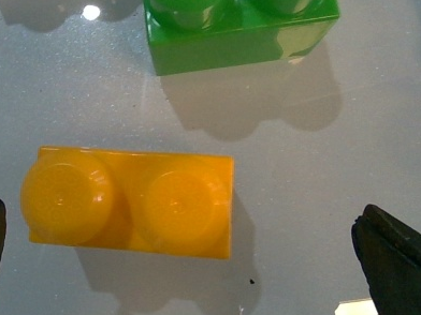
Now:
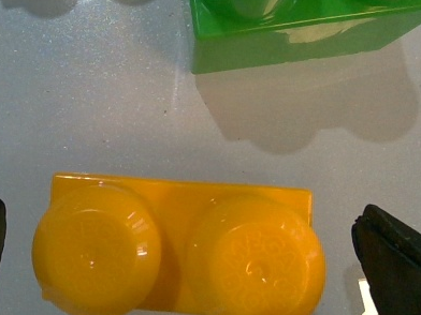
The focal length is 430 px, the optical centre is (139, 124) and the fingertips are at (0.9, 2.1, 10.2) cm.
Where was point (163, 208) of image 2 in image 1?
[121, 171]
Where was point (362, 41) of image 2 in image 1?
[281, 47]
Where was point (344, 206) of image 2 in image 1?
[280, 183]
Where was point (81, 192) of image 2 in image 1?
[57, 155]
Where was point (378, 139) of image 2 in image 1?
[309, 128]
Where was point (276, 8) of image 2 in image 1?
[207, 20]
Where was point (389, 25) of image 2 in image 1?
[298, 33]
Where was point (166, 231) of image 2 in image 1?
[122, 189]
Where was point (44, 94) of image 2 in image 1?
[38, 93]
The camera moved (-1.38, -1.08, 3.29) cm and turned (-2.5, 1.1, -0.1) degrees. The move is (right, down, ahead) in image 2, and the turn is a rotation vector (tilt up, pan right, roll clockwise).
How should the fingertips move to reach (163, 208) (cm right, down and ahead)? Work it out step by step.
In image 1: (121, 171)
Lens distortion: small
Without the rotation = (121, 171) rotated by (2.5, -1.1, 0.1) degrees = (113, 152)
Shift in y = 152 - 208 = -56 px
Pixels from centre = 152 - 124 = 28 px
Depth = (focal length * move down - pixels from centre * move ahead) / shift = (430 * (-1.08) - 28 * 3.29) / (-56) = (-464.4 - 92.12) / (-56) = -556.52 / (-56) = 9.9 cm
Right of the camera = (x - centre x) * depth / focal length = (163 - 139) * 9.9 / 430 = 0.6 cm
Down from the camera = (y - centre y) * depth / focal length = (208 - 124) * 9.9 / 430 = 1.9 cm
Offset = (right, down, depth) - fingertips = (0.6, 1.9, 9.9) - (0.9, 2.1, 10.2) = (-0.3, -0.2, -0.3) cm
Would closing now pinch that exact spot? yes
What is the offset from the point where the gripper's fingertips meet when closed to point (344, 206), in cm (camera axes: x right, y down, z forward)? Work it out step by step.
In image 1: (280, 183)
Lens distortion: small
Without the rotation = (280, 183) rotated by (2.5, -1.1, 0.1) degrees = (270, 164)
Shift in x = 270 - 344 = -74 px
Pixels from centre = 270 - 139 = 131 px
Depth = (focal length * move right - pixels from centre * move ahead) / shift = (430 * (-1.38) - 131 * 3.29) / (-74) = (-593.4 - 430.99) / (-74) = -1024.39 / (-74) = 13.8 cm
Right of the camera = (x - centre x) * depth / focal length = (344 - 139) * 13.8 / 430 = 6.6 cm
Down from the camera = (y - centre y) * depth / focal length = (206 - 124) * 13.8 / 430 = 2.6 cm
Offset = (right, down, depth) - fingertips = (6.6, 2.6, 13.8) - (0.9, 2.1, 10.2) = (5.7, 0.5, 3.6) cm
Would closing now pinch that exact spot? no
